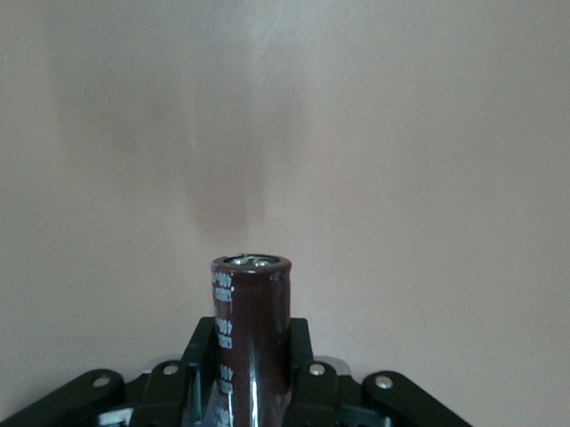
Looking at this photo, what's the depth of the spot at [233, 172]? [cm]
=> around 22.9 cm
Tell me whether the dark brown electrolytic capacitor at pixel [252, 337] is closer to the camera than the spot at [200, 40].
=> yep
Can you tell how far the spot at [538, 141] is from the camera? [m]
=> around 0.245 m
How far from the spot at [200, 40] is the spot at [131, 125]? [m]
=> around 0.062 m
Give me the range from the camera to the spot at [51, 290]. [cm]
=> around 23.0 cm
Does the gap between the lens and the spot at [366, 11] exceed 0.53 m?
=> nope
